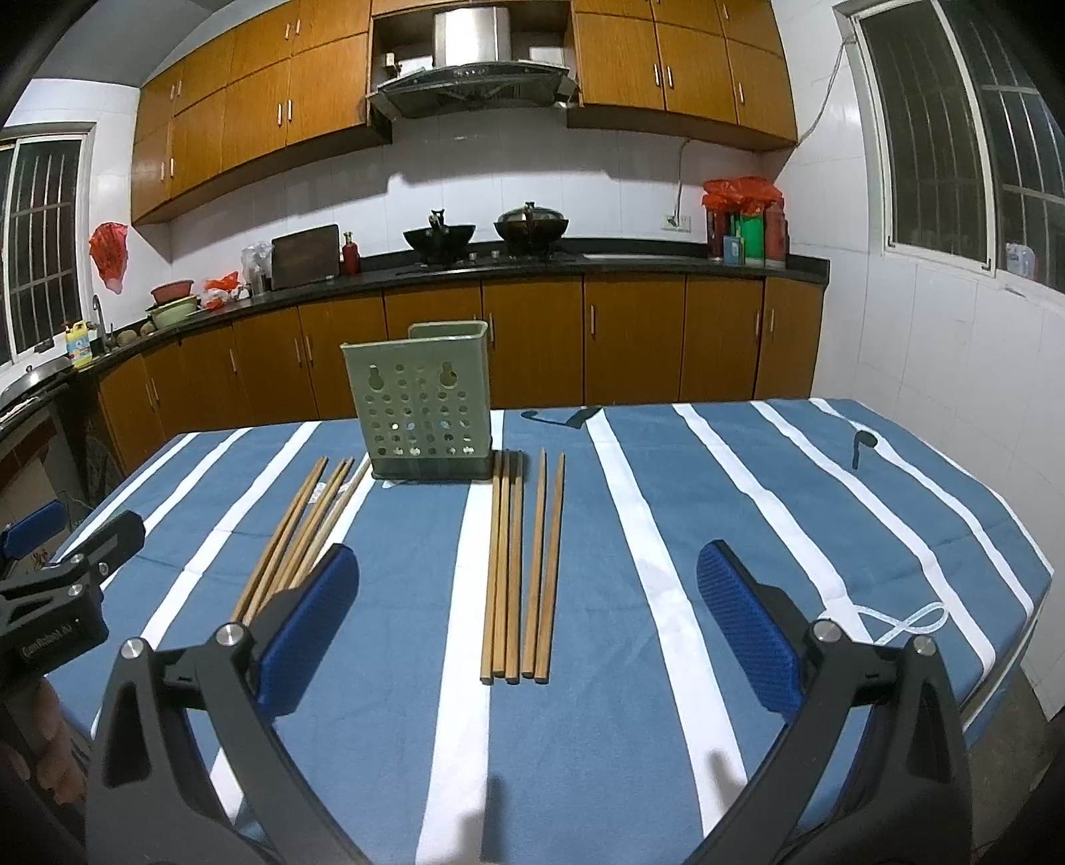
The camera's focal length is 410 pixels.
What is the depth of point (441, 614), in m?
0.250
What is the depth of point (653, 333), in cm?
155.1
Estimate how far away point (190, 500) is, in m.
0.361
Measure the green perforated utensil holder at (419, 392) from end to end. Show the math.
Physical size ≈ 15.7 cm
Edge pixels: (413, 325), (418, 479)
Apparent size = √((418 − 413)² + (479 − 325)²) = 154 px
